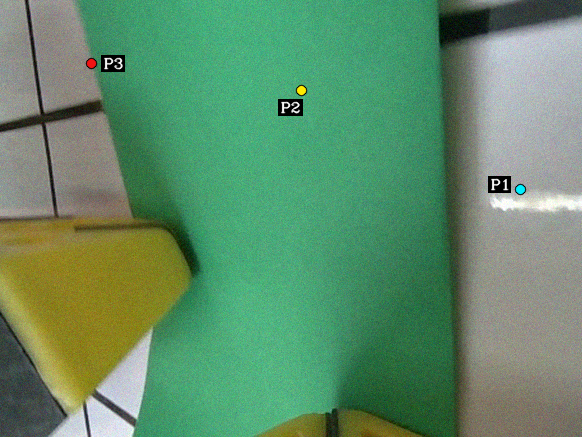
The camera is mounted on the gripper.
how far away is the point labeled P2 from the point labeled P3 approximately 9.1 cm
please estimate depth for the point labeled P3 approximately 15.0 cm
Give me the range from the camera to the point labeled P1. approximately 6.4 cm
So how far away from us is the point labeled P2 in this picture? approximately 8.5 cm
